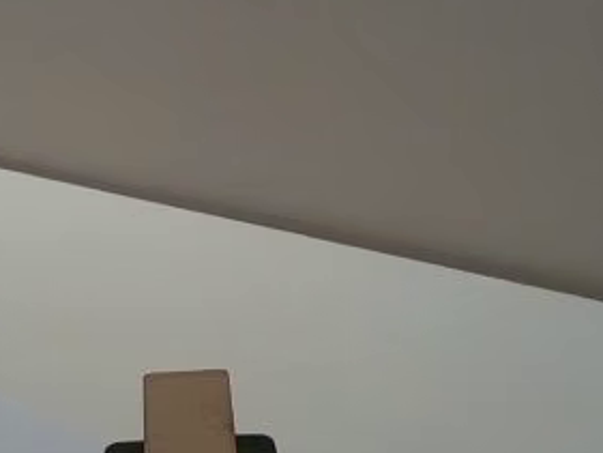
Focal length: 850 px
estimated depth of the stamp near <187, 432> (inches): 6
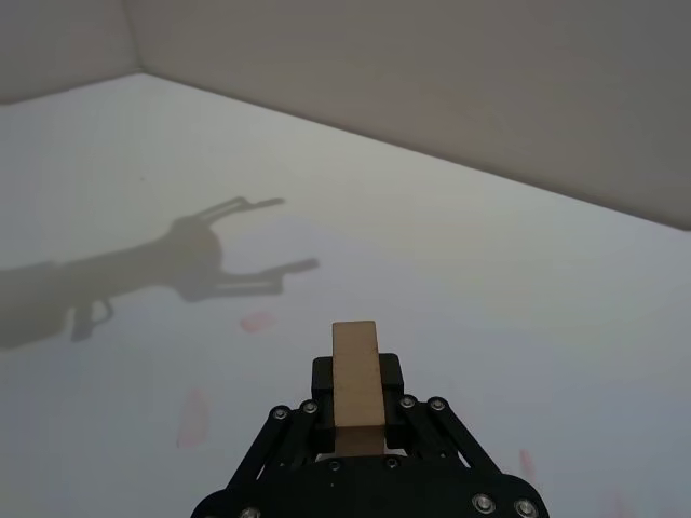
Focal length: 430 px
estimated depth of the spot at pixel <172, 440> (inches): 8
